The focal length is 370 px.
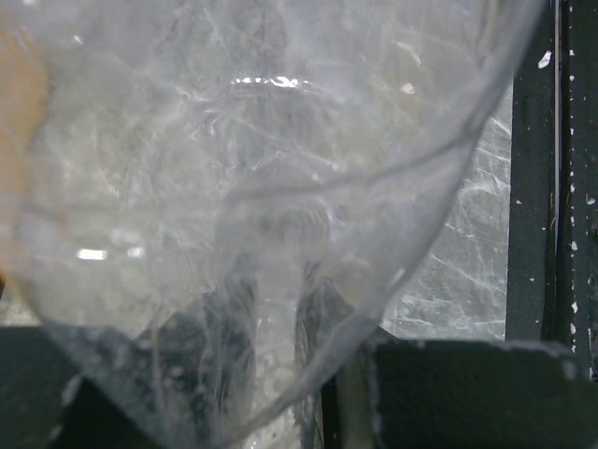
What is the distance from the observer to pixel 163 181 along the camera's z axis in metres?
0.304

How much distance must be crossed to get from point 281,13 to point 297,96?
0.087 m

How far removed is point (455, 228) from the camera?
0.248 metres

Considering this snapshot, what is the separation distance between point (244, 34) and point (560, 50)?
0.821ft

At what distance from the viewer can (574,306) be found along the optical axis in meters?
0.224

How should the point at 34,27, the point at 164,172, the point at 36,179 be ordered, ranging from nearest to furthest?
the point at 164,172 → the point at 36,179 → the point at 34,27

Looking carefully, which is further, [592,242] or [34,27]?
[34,27]

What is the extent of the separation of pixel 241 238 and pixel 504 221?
19.2 centimetres

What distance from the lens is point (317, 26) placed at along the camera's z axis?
30.9 cm

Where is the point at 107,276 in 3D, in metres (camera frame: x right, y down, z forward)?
(-0.158, 0.041, 0.302)

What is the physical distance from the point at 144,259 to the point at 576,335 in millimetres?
309

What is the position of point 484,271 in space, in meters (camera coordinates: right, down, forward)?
(0.123, 0.029, 0.239)

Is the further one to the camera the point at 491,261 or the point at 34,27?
the point at 34,27

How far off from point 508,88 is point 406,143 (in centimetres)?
8.3

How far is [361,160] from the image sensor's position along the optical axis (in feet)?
0.905

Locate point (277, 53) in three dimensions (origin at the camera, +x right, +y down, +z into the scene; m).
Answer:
(-0.018, -0.148, 0.311)

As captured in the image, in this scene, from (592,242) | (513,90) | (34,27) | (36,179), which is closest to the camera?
(592,242)

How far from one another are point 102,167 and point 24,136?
9.2cm

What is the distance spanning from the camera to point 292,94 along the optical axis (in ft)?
0.978

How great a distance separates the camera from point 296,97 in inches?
11.67

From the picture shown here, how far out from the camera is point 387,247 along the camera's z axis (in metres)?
0.271

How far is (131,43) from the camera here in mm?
346

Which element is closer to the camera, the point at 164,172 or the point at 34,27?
the point at 164,172
